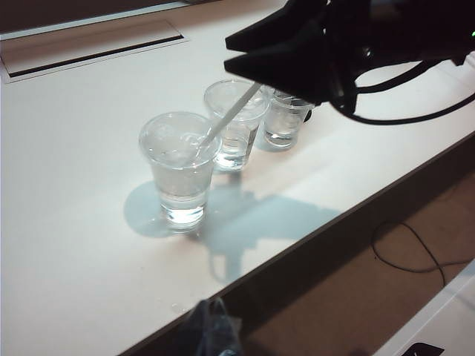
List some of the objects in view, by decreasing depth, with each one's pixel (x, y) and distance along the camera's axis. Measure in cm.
1. clear plastic cup: [238, 137]; 50.8 cm
2. clear plastic cup: [169, 142]; 39.2 cm

